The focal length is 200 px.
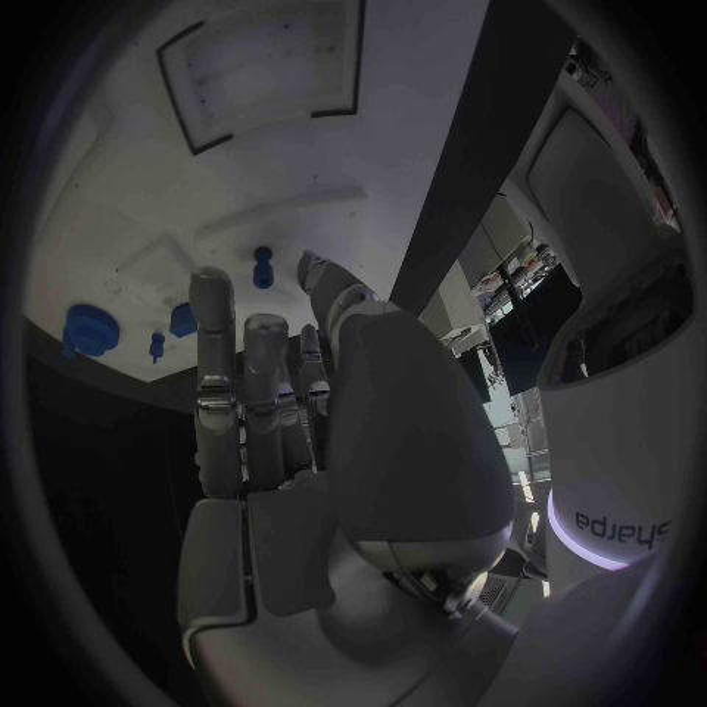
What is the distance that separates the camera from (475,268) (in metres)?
0.900

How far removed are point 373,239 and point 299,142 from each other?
0.086 m

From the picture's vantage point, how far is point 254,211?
0.097m

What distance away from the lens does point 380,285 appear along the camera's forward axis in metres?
0.209

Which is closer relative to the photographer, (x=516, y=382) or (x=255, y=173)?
(x=255, y=173)

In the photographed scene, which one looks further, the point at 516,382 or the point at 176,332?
the point at 516,382

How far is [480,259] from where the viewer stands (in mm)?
859

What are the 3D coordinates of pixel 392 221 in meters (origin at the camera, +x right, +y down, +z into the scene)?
(0.033, -0.081, 0.138)

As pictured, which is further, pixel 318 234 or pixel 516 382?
pixel 516 382

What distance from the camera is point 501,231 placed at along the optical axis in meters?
0.720

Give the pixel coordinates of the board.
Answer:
(146,177)

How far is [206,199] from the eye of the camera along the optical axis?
7.9 cm

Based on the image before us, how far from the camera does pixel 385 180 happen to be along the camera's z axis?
106 millimetres

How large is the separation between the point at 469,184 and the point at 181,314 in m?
0.245

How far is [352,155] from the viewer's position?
88 mm

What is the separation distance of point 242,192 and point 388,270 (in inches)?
5.66

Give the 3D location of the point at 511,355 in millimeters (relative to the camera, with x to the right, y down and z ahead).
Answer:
(868, 13, 850)

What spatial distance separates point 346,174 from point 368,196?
22 mm
